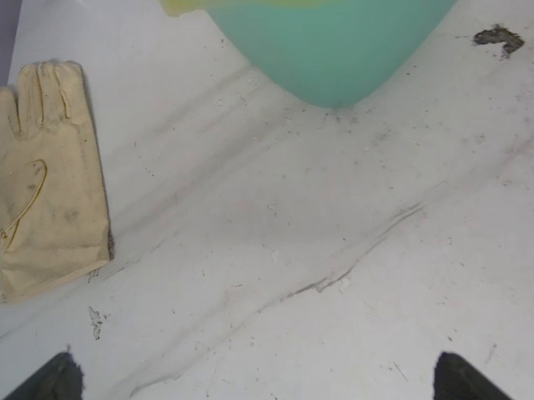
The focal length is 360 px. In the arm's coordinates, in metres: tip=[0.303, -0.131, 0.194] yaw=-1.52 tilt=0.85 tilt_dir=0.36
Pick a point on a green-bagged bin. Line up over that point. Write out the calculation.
Green-bagged bin: pixel (332, 55)
Spot straight below the gripper: (336, 332)
Offset right in the picture ≈ 0.020 m
Offset up in the picture ≈ 0.145 m
Picture right, in the arm's axes = (cos(yaw), sin(yaw)) = (cos(-1.52), sin(-1.52)) = (0.051, -0.999)
Picture up, in the arm's axes = (-sin(yaw), cos(yaw)) = (0.999, 0.051)
Move = offset right × picture right + offset up × picture up = 0.020 × (0.051, -0.999) + 0.145 × (0.999, 0.051) = (0.146, -0.013) m
Target = tip + move = (0.303, -0.131) + (0.146, -0.013) = (0.449, -0.144) m
Distance to move = √(0.146² + (-0.013)²) = 0.147 m
Already lined up (within 0.02 m)? 0.147 ≥ 0.02, so no
